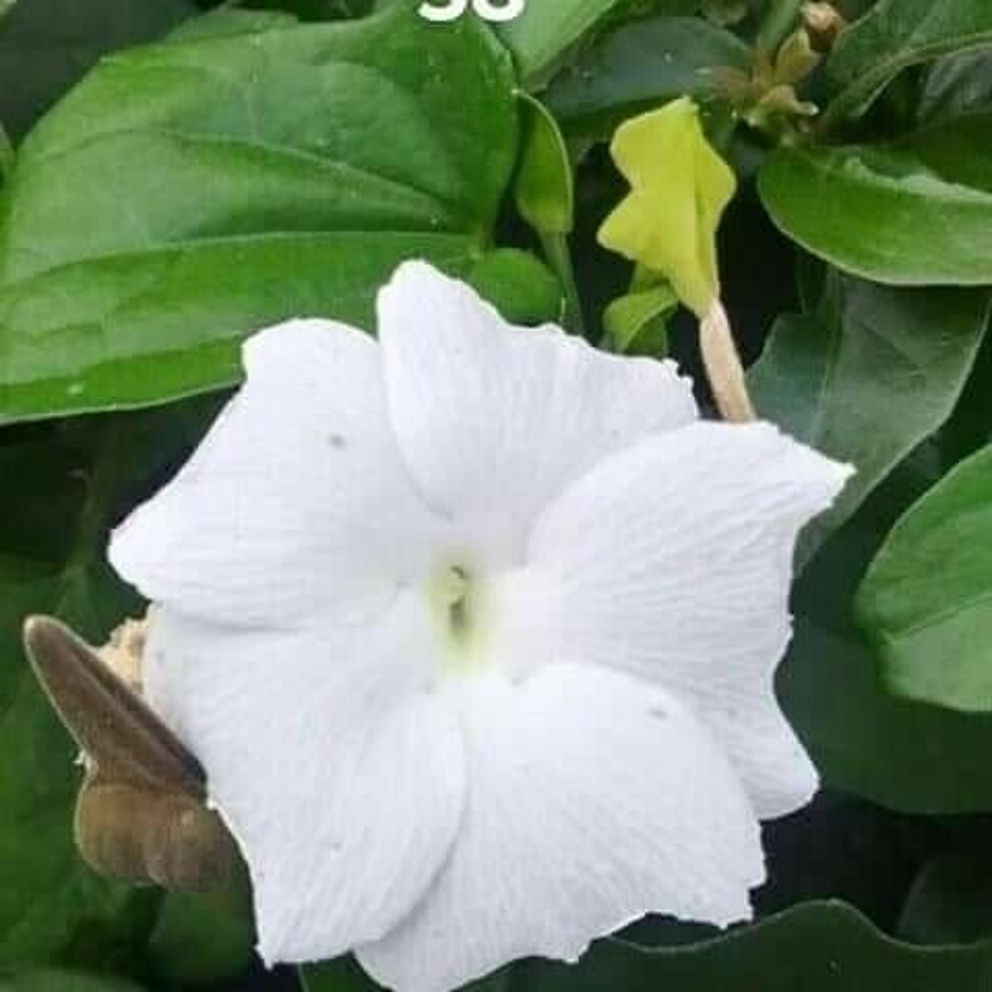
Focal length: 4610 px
A gripper closing on the curled green leaf near (x=670, y=201) needs an opening of about 1 centimetre.
As the crow flies, the plant stem near (x=724, y=366) to the flower petal near (x=695, y=581) is 2 centimetres.
The real-world width of the flower petal near (x=695, y=581) is close to 2 centimetres.
The z-distance from the camera to the curled green leaf near (x=670, y=201) is 32 centimetres.
The direct distance between the glossy leaf near (x=869, y=377) and the brown seed pod near (x=129, y=773) works out to 6 centimetres.
